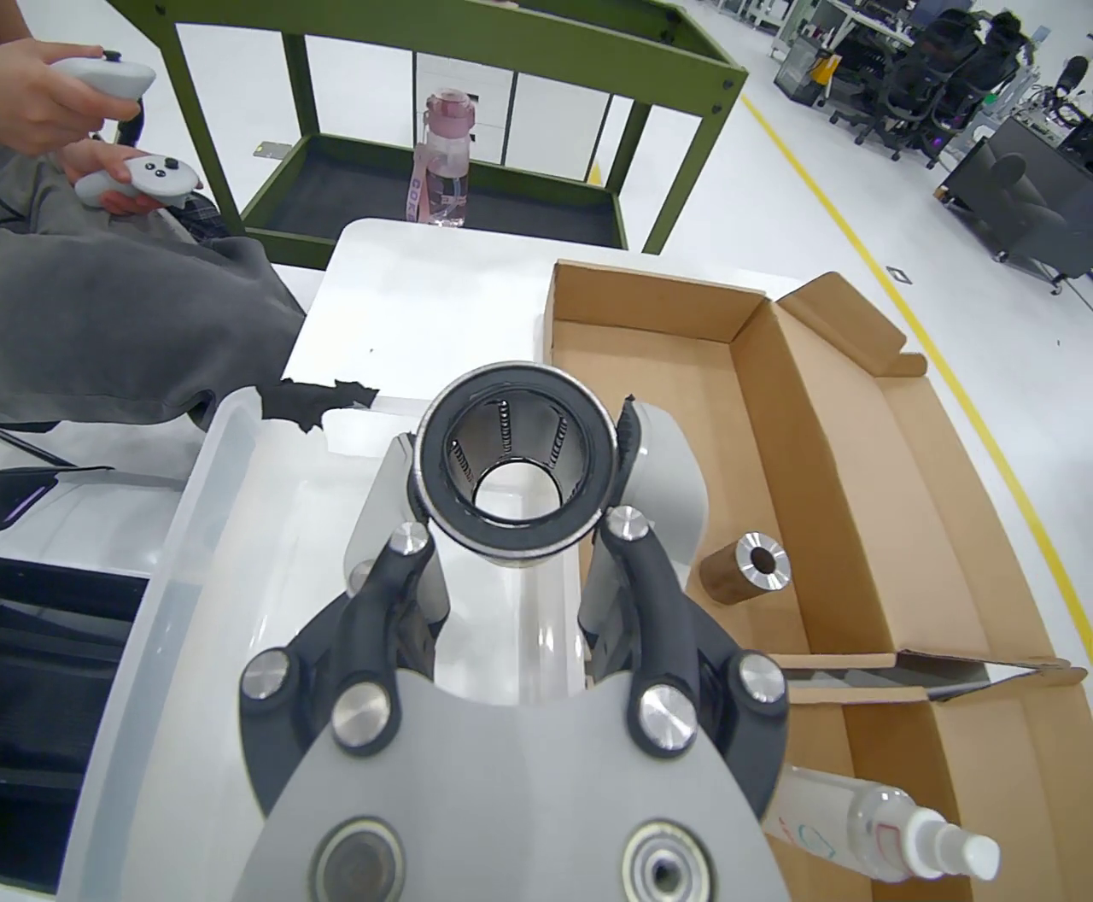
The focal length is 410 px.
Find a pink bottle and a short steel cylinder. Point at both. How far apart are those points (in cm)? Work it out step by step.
Pink bottle: pixel (444, 162), depth ≈ 68.3 cm
Short steel cylinder: pixel (742, 566), depth ≈ 26.0 cm
Gap in the image plane ≈ 62.1 cm
Depth gap = 68.3 - 26.0 = 42.3 cm
Distance = √(gap in the image plane² + depth gap²) = √(62.1² + 42.3²) = 75.1 cm
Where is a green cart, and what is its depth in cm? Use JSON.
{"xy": [480, 52], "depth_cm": 42.2}
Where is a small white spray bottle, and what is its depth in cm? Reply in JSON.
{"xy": [863, 833], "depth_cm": 15.6}
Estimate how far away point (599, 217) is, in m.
0.87
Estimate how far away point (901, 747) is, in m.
0.22
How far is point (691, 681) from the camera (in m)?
0.06
